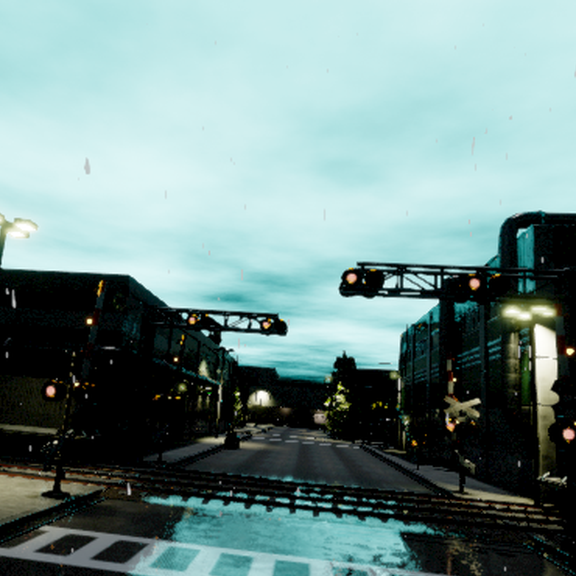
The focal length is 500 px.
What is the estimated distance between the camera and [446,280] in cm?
4405

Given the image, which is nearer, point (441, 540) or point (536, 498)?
point (441, 540)

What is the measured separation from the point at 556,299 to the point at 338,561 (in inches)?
451

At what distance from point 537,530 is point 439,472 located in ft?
69.4

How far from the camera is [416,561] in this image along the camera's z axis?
13665mm

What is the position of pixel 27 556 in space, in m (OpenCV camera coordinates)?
(-5.93, 6.15, 10.47)

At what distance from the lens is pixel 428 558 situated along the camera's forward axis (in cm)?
1413

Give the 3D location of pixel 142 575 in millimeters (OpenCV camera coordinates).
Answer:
(-3152, 6245, 10159)

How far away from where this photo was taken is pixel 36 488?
667 inches

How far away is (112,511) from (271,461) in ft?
74.7

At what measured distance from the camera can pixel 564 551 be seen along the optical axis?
15.4 meters

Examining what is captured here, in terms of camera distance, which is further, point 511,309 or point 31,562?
point 511,309

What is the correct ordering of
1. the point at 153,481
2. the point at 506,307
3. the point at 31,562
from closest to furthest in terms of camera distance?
1. the point at 31,562
2. the point at 153,481
3. the point at 506,307

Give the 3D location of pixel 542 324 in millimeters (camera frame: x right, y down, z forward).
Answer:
(13572, 2173, 28266)

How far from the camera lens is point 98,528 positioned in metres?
13.4

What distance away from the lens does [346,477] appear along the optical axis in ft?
104

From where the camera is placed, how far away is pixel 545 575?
13676 millimetres

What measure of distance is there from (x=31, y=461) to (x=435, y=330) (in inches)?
1545

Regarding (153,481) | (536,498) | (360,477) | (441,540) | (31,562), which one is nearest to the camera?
(31,562)

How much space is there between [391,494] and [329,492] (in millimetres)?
3615

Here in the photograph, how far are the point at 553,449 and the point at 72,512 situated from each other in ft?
77.3

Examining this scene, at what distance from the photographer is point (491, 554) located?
15.3 metres

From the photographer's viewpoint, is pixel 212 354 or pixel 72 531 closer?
pixel 72 531
